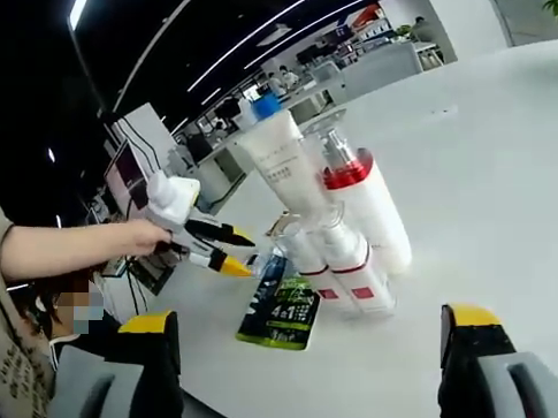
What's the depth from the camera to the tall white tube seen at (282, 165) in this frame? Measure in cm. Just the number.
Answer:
20.4
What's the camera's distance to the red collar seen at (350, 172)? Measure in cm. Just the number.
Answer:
17.1
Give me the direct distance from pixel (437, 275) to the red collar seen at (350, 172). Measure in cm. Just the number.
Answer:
13.1
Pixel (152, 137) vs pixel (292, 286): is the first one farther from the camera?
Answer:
yes
